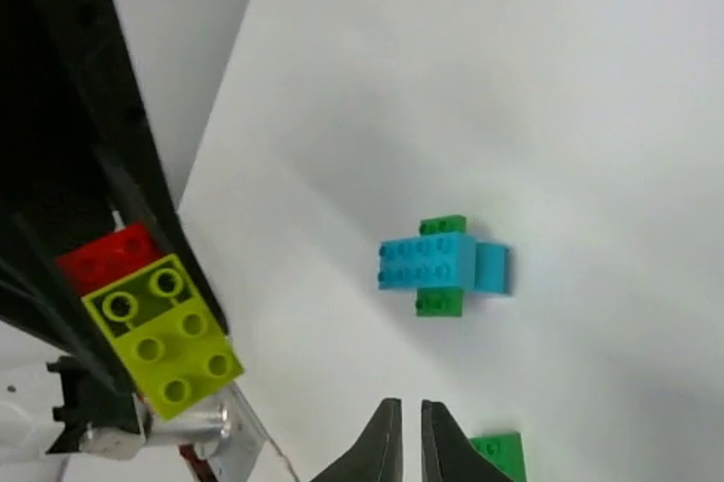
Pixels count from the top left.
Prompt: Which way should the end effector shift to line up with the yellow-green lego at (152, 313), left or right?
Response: left

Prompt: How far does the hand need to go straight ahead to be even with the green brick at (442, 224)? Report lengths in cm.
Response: approximately 20.6 cm

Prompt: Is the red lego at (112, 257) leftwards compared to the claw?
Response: yes

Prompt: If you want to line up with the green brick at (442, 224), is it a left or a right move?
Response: right

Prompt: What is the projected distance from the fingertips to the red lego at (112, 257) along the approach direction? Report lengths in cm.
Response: approximately 6.9 cm

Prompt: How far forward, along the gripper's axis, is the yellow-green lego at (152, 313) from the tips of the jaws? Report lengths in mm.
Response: approximately 49 mm

